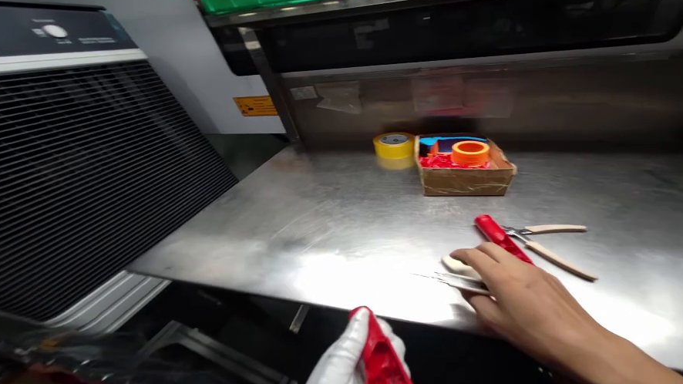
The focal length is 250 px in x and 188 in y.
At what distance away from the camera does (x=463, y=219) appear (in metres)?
0.399

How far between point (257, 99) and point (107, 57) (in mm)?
314

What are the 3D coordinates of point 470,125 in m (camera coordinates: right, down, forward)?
(0.333, -0.227, 0.577)

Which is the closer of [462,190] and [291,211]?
[462,190]

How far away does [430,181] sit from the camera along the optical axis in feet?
1.433

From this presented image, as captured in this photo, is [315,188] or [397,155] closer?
[315,188]

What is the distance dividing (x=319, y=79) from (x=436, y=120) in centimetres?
33.4

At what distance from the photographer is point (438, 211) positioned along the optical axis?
0.424 meters

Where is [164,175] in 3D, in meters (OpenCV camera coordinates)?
(-0.475, -0.065, 0.723)

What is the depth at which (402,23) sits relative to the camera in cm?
65.6

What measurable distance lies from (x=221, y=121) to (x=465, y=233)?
0.892 m

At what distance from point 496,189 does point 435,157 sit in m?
0.187

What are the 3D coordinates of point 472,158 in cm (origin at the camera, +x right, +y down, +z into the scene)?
(28.8, -9.7, 50.1)

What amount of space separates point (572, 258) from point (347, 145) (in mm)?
606

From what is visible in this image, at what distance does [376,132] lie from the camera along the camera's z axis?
690mm

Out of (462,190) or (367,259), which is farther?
(462,190)

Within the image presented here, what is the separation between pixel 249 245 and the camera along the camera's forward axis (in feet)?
1.460

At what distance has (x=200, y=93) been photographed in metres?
0.855

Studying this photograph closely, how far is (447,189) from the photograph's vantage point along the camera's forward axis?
44.0 centimetres

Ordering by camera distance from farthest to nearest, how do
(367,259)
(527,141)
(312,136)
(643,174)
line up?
(312,136) > (527,141) > (643,174) > (367,259)

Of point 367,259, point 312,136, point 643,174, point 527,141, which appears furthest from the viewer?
point 312,136

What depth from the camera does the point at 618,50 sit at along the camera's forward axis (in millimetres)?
433

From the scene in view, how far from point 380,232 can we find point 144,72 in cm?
79.3
